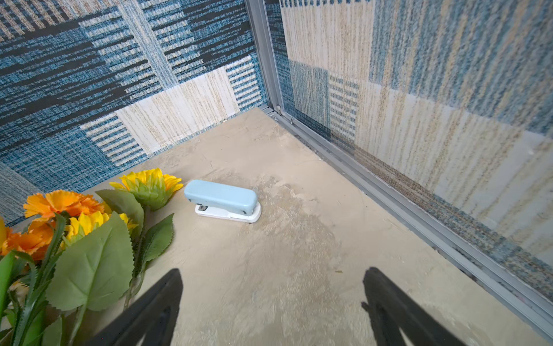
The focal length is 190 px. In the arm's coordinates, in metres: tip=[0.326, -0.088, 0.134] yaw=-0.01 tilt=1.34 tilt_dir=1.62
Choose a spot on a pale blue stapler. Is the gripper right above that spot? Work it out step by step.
Pale blue stapler: at (223, 201)
Spot straight below the gripper: (306, 343)
Error right in the image ≈ -0.089 m
Error up in the image ≈ 0.134 m
Image right, in the arm's axes = (cos(yaw), sin(yaw)) = (cos(-0.01), sin(-0.01)) = (1.000, -0.010)
Image up, in the arm's axes = (-sin(yaw), cos(yaw)) = (0.010, 1.000)
Move = error right × image right + error up × image up = -0.089 × (1.000, -0.010) + 0.134 × (0.010, 1.000) = (-0.088, 0.135) m
Goal = tip + move = (0.326, -0.088) + (-0.088, 0.135) = (0.238, 0.047) m
Distance to move = √((-0.088)² + 0.135²) = 0.161 m
Lined up (within 0.02 m)? 0.161 ≥ 0.02, so no
